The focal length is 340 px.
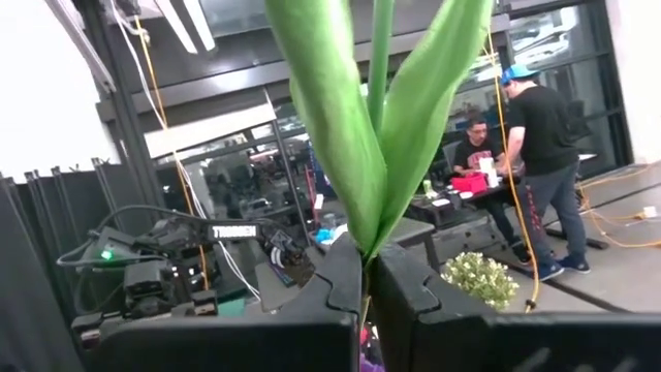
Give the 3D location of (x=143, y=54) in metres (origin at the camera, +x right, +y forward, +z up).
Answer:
(-1.802, 3.071, 1.221)

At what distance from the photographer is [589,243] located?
2.925 m

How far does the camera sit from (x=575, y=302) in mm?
2250

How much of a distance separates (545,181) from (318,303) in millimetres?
2811

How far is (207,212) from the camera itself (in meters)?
3.595

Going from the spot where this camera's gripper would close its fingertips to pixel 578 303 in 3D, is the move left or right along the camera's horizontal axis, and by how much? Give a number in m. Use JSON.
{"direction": "right", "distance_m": 1.632}

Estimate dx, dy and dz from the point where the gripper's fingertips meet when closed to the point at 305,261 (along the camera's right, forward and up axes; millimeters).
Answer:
(-82, 645, -153)

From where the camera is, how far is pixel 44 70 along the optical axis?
8.643 feet

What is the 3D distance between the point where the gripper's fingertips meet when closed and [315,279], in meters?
0.040

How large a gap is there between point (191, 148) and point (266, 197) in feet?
3.112

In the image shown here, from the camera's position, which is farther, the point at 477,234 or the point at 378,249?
the point at 477,234

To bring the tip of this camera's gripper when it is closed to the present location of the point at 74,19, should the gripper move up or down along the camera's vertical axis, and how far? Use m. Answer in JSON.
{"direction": "up", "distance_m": 0.329}

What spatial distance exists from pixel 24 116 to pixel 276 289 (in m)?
2.514

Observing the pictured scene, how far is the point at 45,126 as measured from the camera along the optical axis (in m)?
2.557

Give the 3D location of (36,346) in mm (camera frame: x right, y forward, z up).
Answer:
(-1778, 1957, -951)

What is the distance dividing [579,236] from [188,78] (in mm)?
3697

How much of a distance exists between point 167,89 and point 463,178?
2855 millimetres

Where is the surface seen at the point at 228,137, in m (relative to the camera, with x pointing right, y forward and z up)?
(-1.181, 3.640, 0.522)

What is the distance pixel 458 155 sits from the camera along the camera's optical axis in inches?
139.15

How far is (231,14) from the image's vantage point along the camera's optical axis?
3251mm

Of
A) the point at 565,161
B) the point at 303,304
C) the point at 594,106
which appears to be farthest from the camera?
the point at 594,106

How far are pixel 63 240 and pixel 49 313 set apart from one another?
46.8 cm

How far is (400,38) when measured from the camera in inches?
147.10

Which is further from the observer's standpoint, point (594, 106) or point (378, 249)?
point (594, 106)

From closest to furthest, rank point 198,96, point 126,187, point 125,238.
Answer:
point 125,238 → point 126,187 → point 198,96

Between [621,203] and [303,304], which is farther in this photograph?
[621,203]

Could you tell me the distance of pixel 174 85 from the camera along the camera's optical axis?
3.241 meters
